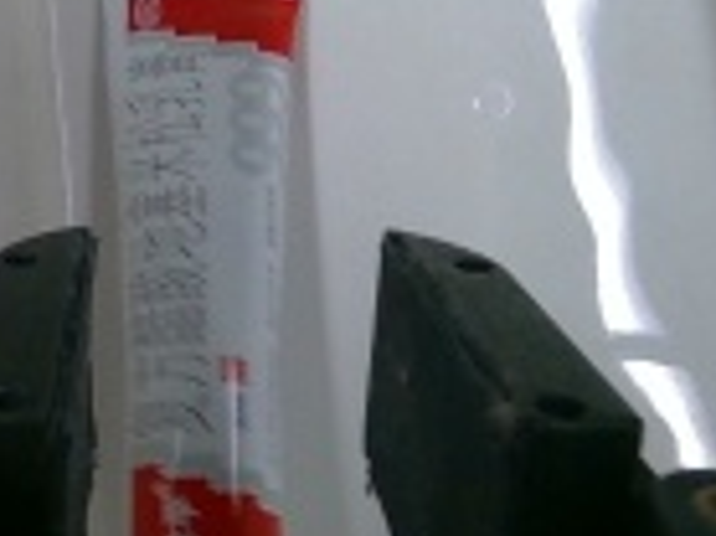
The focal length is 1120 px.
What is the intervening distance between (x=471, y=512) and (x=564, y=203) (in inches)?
5.16

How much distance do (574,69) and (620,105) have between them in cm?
1.0

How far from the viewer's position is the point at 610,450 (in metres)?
0.075

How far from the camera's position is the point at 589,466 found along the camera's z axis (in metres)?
0.074

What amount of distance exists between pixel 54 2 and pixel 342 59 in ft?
0.174

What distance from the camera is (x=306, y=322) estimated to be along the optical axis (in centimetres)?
19.3

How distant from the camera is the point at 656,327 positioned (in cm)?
20.3

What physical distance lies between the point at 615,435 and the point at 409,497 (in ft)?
0.072

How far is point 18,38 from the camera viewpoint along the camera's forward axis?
0.195 m

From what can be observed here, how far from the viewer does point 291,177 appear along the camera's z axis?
19.7 centimetres

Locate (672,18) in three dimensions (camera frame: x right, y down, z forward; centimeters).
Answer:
(5.3, -4.4, 21.0)

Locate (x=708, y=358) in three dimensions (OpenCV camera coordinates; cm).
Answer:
(5.7, 1.5, 20.4)

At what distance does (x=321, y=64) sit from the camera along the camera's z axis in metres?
0.200

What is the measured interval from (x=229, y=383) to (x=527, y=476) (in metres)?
0.106

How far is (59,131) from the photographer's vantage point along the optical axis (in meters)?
0.192

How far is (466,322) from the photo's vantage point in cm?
8.6

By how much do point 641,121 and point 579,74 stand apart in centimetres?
1.3

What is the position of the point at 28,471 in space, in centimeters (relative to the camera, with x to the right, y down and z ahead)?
(-2.1, 1.3, 6.9)
